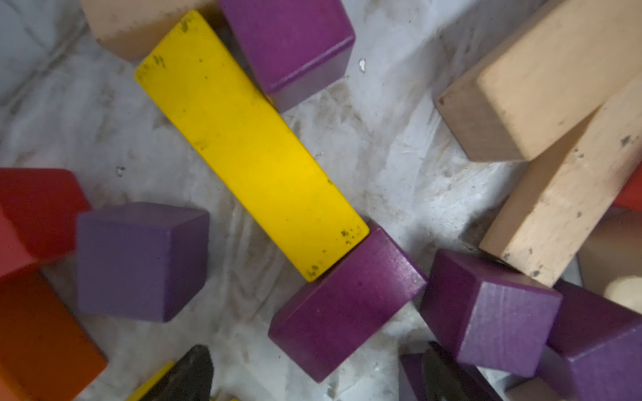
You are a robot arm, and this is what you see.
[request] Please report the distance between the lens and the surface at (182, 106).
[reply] 8.2 cm
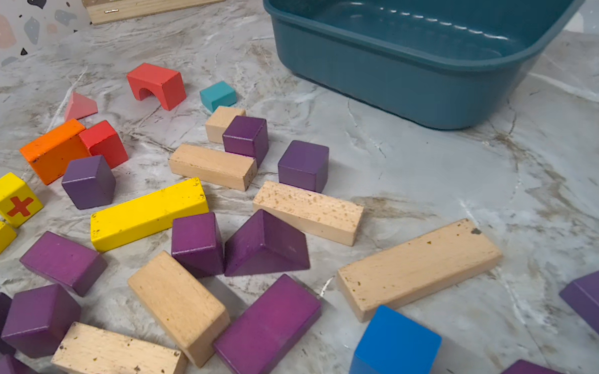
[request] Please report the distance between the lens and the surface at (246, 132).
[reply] 27.9 cm
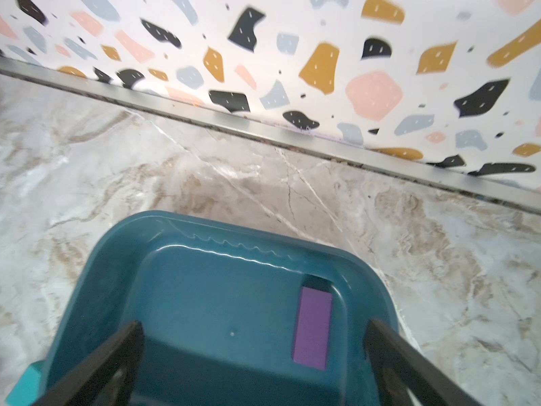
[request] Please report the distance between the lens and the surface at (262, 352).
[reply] 21.7 cm
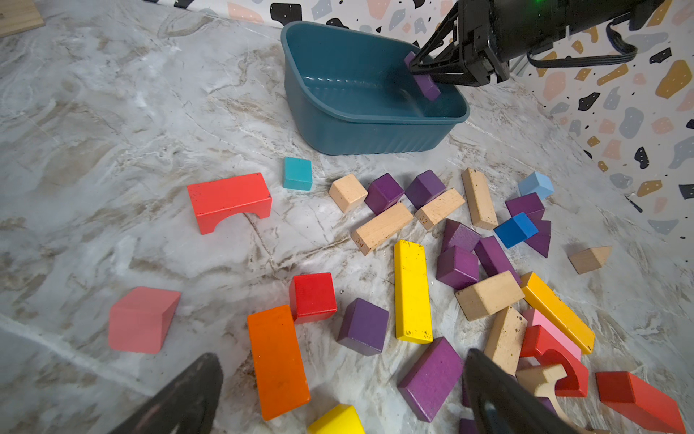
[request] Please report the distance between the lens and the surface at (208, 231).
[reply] 20.1 cm
